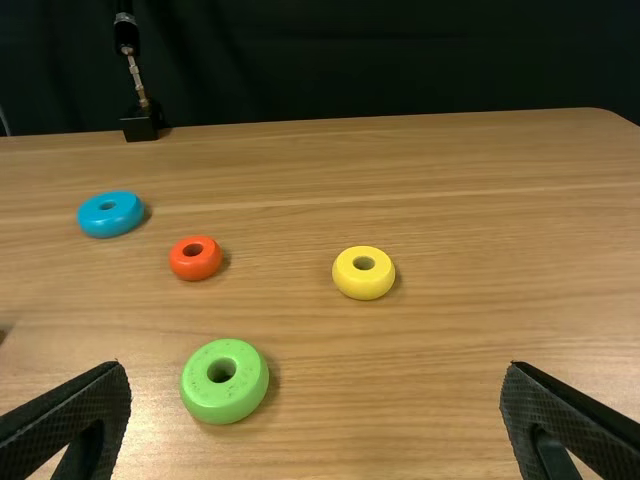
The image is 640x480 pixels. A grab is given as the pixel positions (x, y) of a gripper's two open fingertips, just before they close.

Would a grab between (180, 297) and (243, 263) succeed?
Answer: No

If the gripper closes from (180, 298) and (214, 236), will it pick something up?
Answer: Yes

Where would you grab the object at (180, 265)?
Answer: [[159, 275], [234, 253]]

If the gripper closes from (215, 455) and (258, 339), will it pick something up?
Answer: Yes

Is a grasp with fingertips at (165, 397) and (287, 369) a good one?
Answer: Yes

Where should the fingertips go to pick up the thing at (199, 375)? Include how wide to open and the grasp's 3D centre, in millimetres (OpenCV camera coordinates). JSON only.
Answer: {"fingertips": [[167, 413], [283, 364]], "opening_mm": 75, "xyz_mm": [-53, 91, 241]}

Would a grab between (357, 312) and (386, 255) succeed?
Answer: Yes

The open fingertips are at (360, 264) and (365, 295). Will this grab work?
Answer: No

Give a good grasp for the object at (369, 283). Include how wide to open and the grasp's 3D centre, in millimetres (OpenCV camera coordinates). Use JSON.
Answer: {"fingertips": [[319, 276], [406, 281]], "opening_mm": 69, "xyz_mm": [39, 30, 312]}

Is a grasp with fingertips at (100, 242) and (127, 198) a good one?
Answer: Yes

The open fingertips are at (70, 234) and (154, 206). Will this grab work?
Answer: Yes

